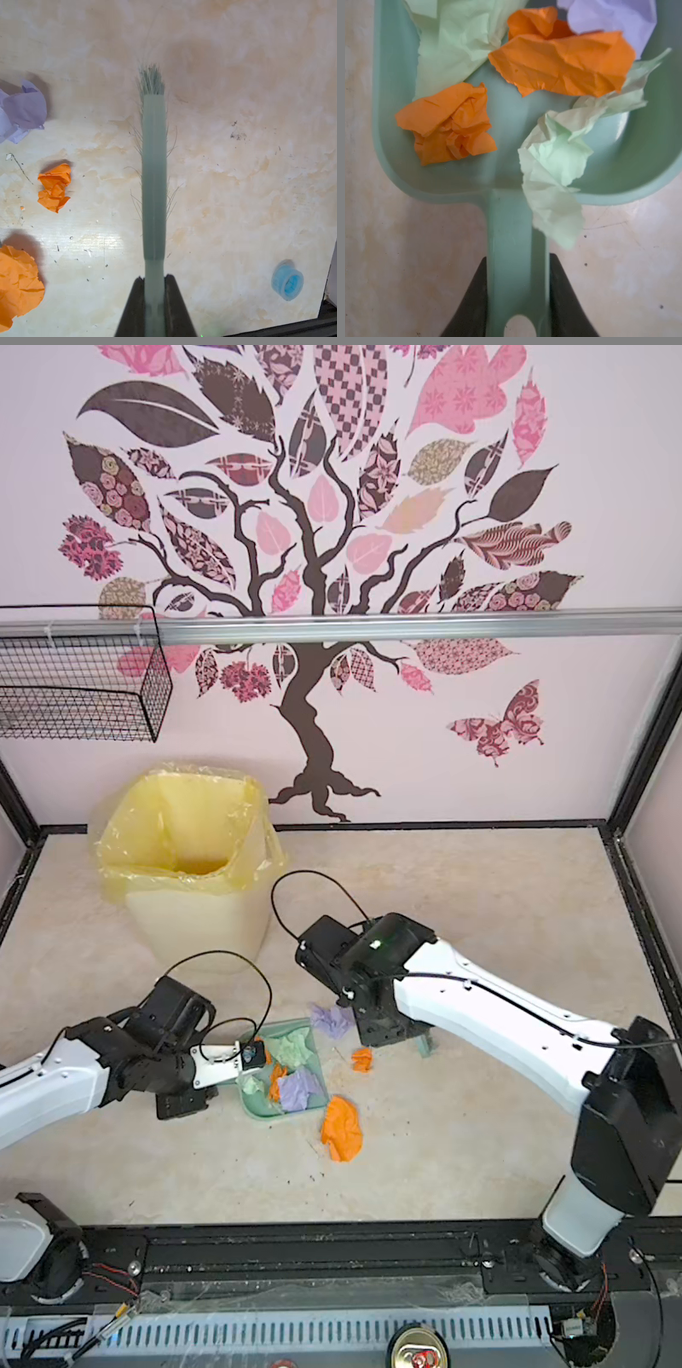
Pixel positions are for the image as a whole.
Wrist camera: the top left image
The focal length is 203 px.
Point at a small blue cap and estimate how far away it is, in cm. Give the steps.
Position in the image: (287, 280)
Endpoints: (276, 292), (297, 270)
Apparent span = √((297 − 276)² + (292 − 270)²) = 30 px
Real span ≈ 4.8 cm
Depth = focal length × real span ÷ apparent span = 203 × 4.8 ÷ 30 = 32.5 cm
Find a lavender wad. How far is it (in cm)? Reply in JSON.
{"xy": [4, 109], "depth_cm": 16.6}
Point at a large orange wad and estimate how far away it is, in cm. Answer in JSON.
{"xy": [8, 287], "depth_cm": 20.4}
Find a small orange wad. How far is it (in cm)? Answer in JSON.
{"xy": [54, 187], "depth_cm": 20.5}
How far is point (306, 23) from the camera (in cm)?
28.5
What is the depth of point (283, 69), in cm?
28.4
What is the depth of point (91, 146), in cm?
22.2
